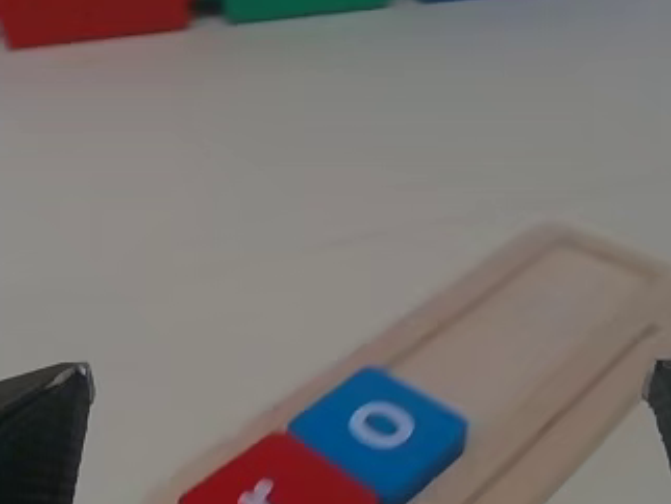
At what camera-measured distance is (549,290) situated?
0.867ft

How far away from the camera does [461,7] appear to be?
1.795 ft

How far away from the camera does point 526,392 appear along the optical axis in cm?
22.1

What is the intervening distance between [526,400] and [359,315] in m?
0.056

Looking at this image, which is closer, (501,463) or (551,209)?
(501,463)

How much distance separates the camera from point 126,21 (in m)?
0.476

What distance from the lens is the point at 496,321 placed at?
25.0 cm

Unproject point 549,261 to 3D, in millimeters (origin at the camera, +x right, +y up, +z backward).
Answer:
(71, -4, -279)

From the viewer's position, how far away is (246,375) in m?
0.222

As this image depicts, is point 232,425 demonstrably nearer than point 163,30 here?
Yes

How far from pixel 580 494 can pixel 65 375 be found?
0.138m

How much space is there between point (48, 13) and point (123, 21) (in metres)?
0.041

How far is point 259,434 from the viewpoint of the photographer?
0.204 meters

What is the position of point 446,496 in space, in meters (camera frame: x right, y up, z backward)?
(0.026, -0.058, -0.191)

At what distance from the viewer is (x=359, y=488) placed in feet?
0.604

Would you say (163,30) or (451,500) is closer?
(451,500)

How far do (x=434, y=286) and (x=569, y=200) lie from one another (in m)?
0.083

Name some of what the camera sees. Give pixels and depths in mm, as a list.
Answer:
- long pale wooden tray (553, 357): 235 mm
